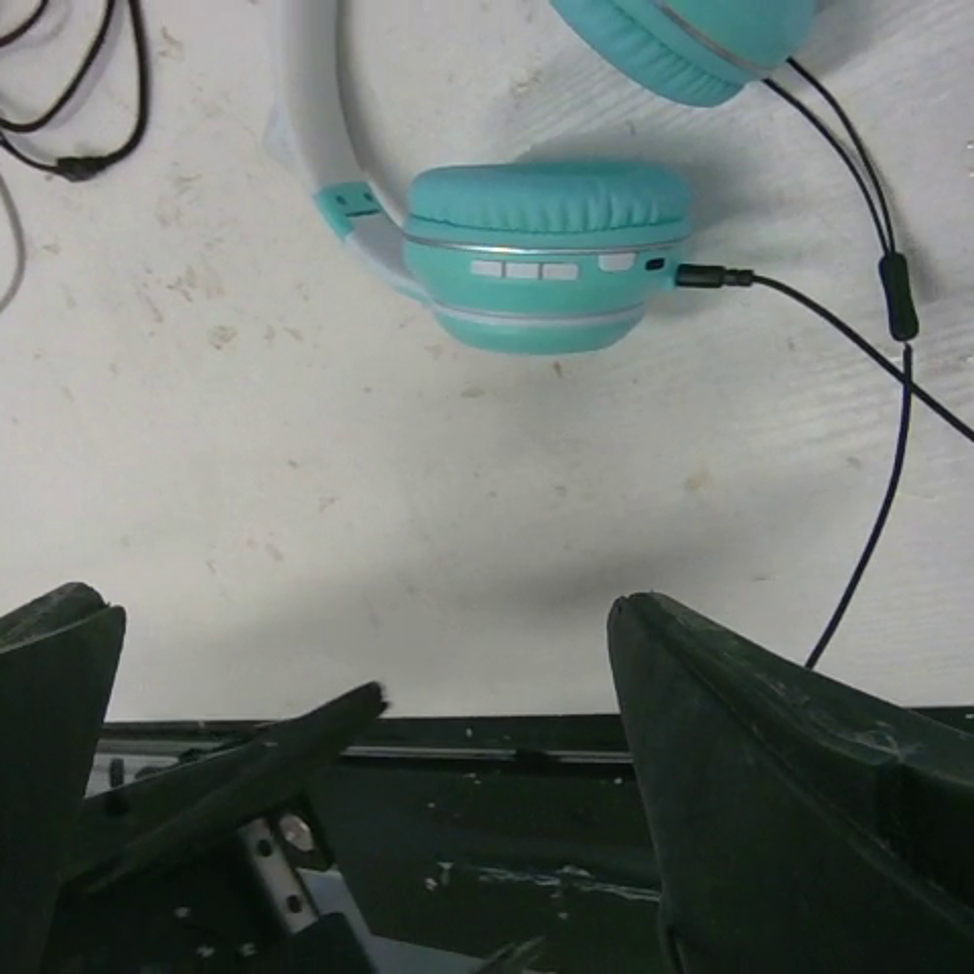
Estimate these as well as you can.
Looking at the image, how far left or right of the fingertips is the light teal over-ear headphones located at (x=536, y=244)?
4.7 cm to the right, more or less.
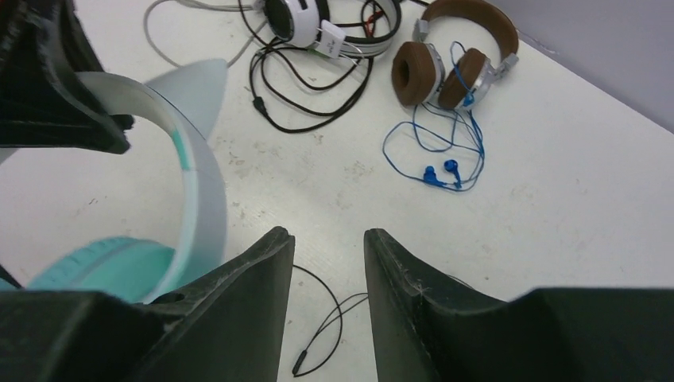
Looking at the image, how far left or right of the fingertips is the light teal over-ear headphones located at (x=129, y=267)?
7.6 cm to the left, more or less.
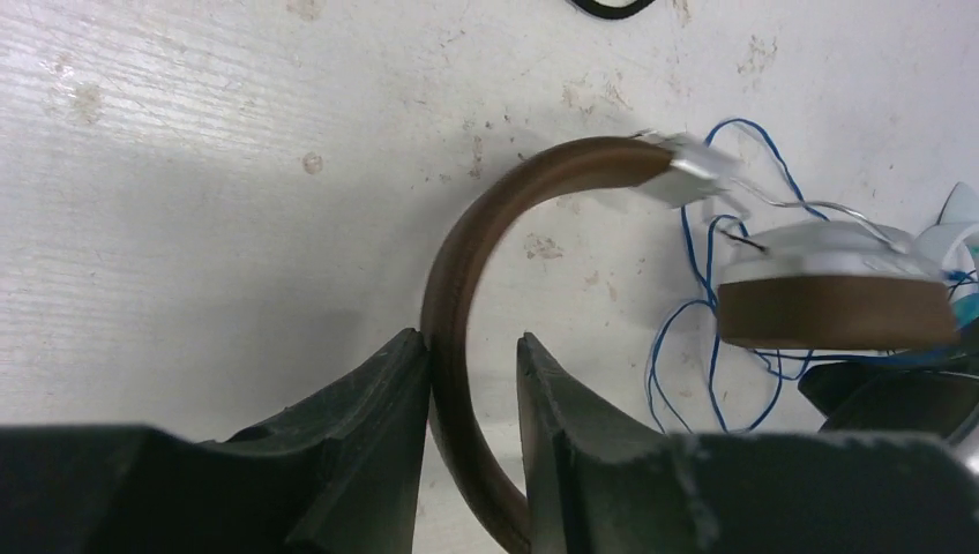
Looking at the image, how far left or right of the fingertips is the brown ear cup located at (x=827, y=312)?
12.8 cm to the right, more or less.
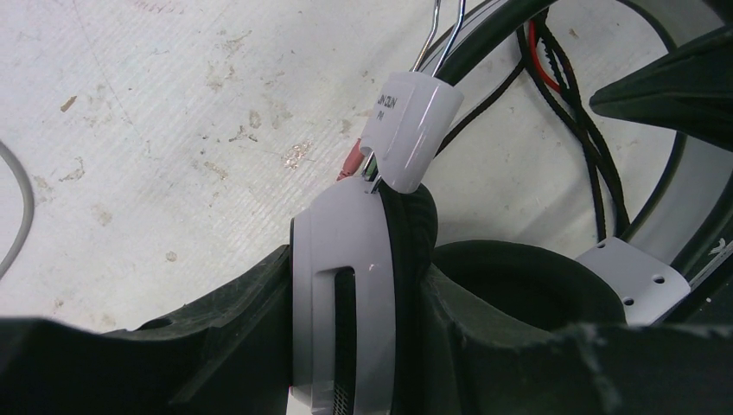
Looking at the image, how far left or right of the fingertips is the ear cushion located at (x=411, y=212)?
2.0 cm to the right, more or less.
